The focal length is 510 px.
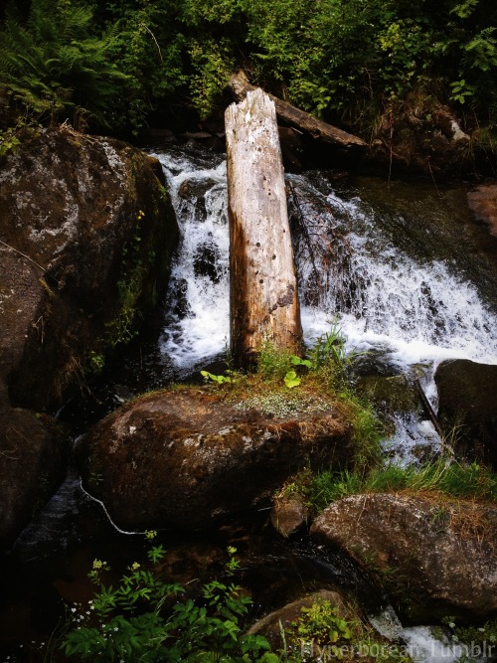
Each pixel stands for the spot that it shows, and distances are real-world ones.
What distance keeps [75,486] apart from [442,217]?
21.9ft

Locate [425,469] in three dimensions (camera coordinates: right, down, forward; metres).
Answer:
(1.53, 1.19, 4.43)

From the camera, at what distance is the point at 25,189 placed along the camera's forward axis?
5363 millimetres

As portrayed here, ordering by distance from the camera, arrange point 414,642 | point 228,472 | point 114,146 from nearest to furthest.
point 414,642
point 228,472
point 114,146

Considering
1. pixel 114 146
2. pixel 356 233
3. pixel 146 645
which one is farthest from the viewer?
pixel 356 233

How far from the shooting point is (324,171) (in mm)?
9023

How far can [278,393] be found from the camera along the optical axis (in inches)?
187

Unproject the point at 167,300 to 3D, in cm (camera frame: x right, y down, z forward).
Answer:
(-108, -41, 680)

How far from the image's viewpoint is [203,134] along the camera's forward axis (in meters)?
9.44

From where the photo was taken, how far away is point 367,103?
29.7ft

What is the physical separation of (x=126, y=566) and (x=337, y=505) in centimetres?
167

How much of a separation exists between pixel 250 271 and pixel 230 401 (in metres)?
1.65

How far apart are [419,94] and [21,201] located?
697 centimetres

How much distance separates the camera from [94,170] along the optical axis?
19.0 ft

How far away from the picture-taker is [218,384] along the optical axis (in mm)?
4992

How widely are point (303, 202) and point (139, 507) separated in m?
5.26

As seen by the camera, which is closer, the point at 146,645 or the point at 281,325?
the point at 146,645

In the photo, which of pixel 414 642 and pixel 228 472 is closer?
pixel 414 642

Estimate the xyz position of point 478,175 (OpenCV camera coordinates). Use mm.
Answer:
(4029, -2733, 8961)

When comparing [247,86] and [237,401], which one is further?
[247,86]

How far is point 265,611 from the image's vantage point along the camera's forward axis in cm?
346

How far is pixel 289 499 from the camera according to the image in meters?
4.20

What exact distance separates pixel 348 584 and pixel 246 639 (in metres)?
1.43
